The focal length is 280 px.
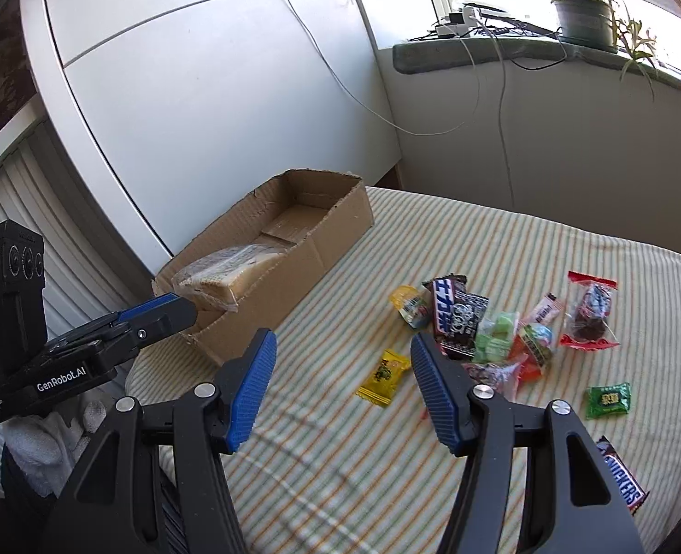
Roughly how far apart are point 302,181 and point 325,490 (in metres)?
0.384

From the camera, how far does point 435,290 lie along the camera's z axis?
0.231 metres

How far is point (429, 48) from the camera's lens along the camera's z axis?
44.8 cm

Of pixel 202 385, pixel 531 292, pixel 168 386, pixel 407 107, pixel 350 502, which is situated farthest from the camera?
pixel 407 107

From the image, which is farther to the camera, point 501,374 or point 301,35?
point 301,35

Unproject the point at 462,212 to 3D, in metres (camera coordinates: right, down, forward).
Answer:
(0.148, -0.076, 0.315)

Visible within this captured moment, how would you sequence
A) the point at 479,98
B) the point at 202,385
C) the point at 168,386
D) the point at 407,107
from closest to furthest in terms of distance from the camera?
the point at 202,385 < the point at 168,386 < the point at 479,98 < the point at 407,107

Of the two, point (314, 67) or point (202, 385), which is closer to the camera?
point (202, 385)

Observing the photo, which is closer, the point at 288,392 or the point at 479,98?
the point at 288,392

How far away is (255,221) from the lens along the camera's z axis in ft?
1.330

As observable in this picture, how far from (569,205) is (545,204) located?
64mm

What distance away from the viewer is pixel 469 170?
0.618 metres

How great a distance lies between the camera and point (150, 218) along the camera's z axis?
1.049 ft

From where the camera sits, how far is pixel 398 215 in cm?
35.1

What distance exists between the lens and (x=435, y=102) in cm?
54.6

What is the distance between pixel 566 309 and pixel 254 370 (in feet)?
0.819

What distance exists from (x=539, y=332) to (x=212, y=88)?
49.0cm

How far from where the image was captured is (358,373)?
8.80 inches

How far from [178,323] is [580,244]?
368mm

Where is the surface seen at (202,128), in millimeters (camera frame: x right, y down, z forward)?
(-201, -212, 335)

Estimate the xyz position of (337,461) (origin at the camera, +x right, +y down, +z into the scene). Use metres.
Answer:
(-0.002, 0.134, 0.175)

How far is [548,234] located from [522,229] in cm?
3.3

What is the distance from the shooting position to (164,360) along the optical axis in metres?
0.292
